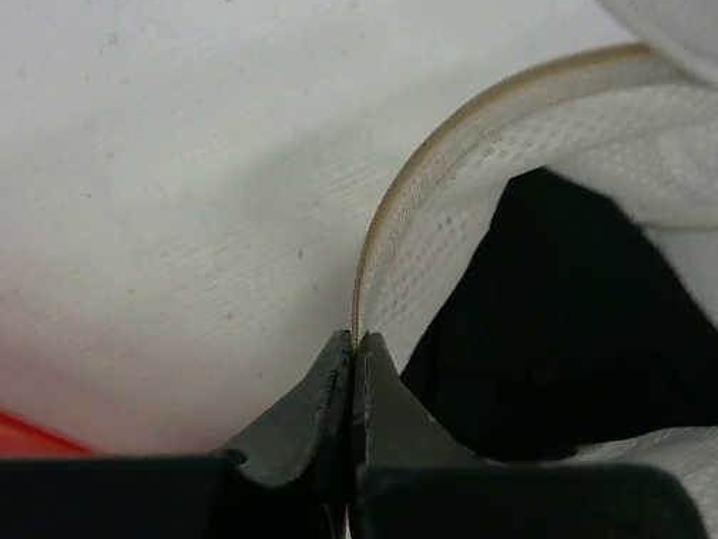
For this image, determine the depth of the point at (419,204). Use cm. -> ~16.1 cm
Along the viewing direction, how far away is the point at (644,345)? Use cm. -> ~21.4 cm
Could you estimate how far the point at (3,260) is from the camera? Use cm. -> ~24.4 cm
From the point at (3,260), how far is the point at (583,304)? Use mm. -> ~243 mm
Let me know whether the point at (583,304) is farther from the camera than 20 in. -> no
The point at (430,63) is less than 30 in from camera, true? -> yes
